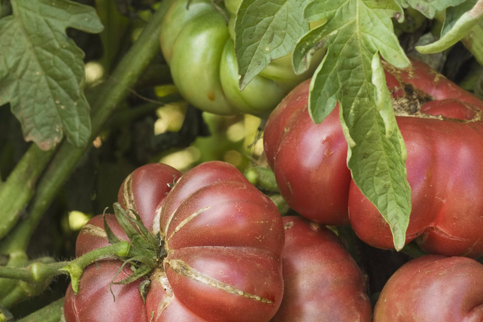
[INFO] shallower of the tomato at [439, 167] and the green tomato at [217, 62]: the tomato
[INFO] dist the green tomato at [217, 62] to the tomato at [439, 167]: 13.8 centimetres
